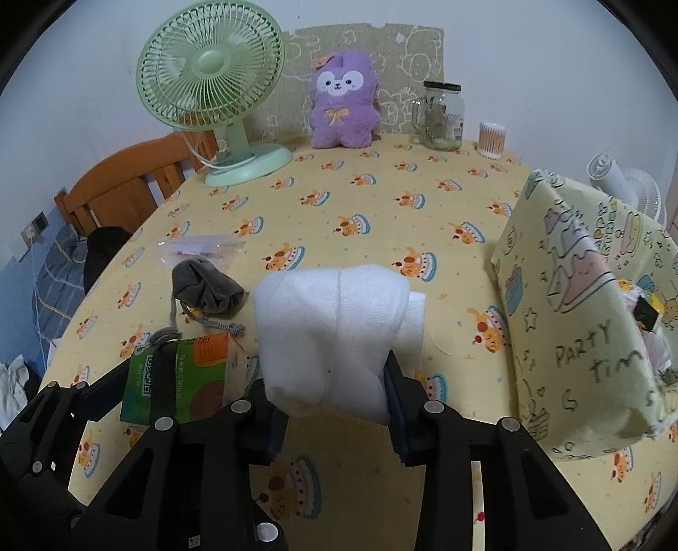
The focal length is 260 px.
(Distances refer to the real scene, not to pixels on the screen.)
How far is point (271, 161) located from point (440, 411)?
1.488 ft

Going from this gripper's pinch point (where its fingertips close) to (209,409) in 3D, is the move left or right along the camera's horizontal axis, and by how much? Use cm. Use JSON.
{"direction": "left", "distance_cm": 5.9}

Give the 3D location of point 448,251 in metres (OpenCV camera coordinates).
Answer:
(0.103, -0.037, 0.223)

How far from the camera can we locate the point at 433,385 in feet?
0.47

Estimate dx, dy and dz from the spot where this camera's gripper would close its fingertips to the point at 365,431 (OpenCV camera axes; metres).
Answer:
(0.015, 0.041, 0.001)

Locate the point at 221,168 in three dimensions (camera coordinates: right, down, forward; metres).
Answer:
(-0.194, -0.209, 0.376)

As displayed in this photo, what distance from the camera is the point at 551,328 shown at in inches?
3.75

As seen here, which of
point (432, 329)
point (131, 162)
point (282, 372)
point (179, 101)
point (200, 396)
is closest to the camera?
point (282, 372)

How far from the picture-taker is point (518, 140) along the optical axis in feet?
1.49

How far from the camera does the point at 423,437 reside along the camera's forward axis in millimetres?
66

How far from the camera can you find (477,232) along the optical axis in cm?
24.0

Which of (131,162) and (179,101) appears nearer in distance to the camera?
(179,101)

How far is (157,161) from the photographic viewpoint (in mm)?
553

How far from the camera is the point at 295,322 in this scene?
8.7 centimetres

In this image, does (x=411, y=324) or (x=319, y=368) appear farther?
(x=411, y=324)

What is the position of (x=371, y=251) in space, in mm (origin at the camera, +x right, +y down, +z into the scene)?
(31, -37, 232)

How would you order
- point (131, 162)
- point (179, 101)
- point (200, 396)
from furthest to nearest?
point (131, 162) → point (179, 101) → point (200, 396)

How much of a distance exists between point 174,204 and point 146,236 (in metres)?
0.09

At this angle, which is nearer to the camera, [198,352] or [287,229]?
[198,352]

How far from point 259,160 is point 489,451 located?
478 mm

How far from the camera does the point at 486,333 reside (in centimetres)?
16.2

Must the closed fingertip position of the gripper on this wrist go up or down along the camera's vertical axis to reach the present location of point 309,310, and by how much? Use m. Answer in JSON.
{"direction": "up", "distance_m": 0.030}

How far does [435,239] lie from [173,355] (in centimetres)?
23.3

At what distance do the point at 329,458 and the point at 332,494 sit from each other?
2.1 centimetres

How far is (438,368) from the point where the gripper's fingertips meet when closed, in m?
0.07

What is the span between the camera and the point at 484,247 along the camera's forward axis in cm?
22.2

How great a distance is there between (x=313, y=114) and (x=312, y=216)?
298 millimetres
